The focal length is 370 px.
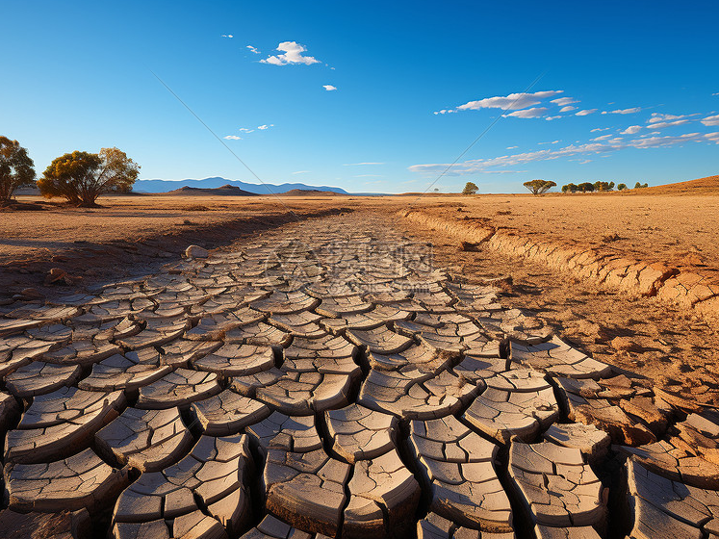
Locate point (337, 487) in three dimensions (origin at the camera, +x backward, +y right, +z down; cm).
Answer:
(-148, -9, 88)

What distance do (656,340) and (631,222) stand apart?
7826mm

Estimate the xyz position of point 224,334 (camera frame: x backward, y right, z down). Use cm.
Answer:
(-295, -110, 53)

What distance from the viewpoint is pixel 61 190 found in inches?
686

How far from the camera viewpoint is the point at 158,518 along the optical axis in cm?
134

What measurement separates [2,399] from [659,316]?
4997 mm

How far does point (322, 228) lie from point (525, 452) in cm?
1051

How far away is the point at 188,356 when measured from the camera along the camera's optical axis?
8.40ft

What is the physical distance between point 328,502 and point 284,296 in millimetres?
2821

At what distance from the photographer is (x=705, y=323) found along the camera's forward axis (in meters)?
3.25

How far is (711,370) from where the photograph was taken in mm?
2514

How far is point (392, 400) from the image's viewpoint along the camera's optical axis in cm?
214

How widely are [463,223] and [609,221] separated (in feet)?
12.5

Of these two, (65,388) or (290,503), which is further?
(65,388)

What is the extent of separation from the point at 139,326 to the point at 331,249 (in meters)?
4.70

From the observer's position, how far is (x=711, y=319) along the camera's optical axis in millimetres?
3277

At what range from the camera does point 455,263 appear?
6.06 m

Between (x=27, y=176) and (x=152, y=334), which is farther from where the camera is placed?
(x=27, y=176)

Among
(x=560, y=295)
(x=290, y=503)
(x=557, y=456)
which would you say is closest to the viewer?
(x=290, y=503)

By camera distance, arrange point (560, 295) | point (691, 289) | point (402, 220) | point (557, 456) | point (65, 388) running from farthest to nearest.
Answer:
point (402, 220), point (560, 295), point (691, 289), point (65, 388), point (557, 456)

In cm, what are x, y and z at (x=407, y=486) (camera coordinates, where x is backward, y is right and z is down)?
(-148, 19, 87)

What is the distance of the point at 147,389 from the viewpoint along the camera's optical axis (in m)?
2.15

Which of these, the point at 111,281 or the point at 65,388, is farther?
the point at 111,281
